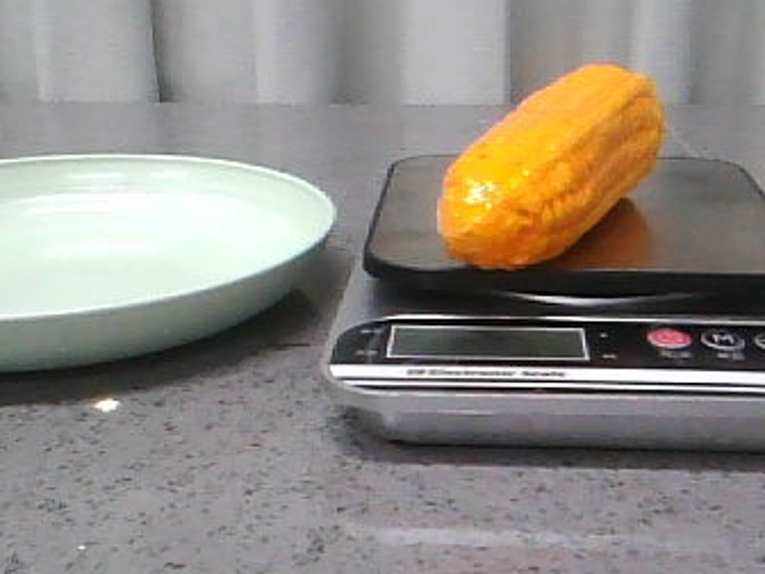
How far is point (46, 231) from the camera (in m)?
0.471
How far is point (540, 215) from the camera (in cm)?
30.2
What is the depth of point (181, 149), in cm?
82.6
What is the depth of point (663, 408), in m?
0.275
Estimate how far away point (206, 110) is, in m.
0.812
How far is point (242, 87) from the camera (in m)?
0.801
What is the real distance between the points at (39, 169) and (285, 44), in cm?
31.1
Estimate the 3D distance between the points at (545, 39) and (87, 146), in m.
0.337
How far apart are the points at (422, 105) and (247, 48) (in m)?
0.131
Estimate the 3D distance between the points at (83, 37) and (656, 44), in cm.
38.3
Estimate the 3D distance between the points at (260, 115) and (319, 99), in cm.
4.2
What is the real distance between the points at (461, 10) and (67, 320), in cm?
50.3
